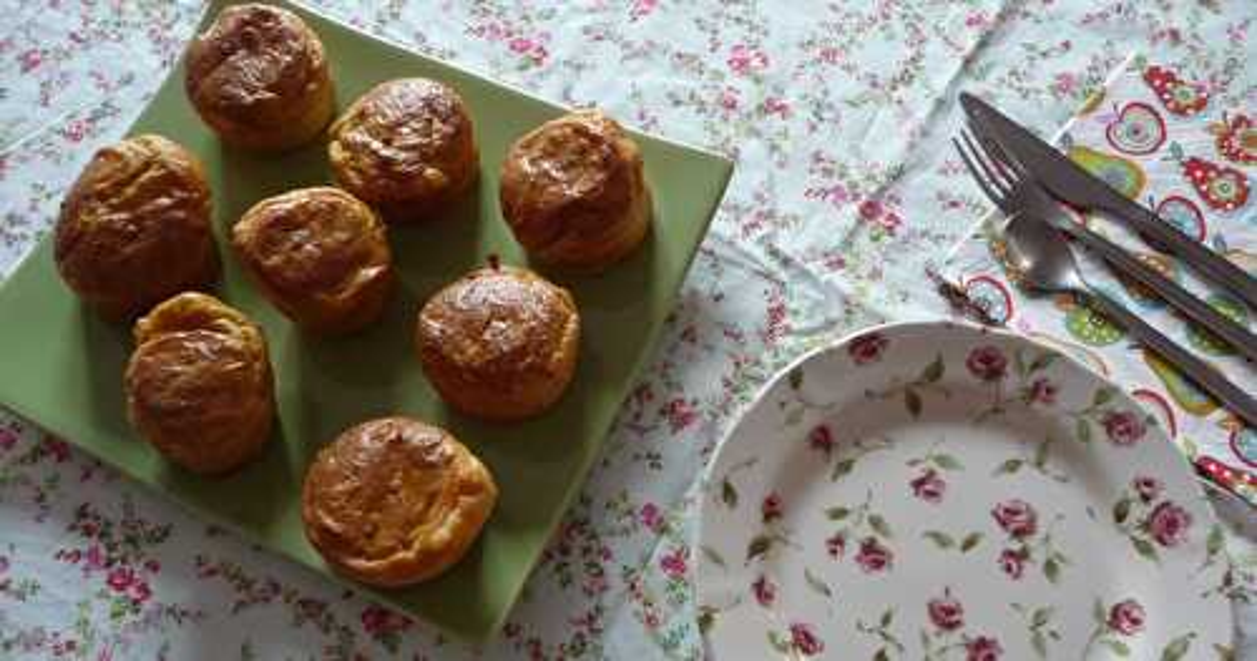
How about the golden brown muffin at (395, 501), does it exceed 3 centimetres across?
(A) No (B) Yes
(B) Yes
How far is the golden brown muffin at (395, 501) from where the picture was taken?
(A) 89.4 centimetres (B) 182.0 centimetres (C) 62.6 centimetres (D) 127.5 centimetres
(C) 62.6 centimetres
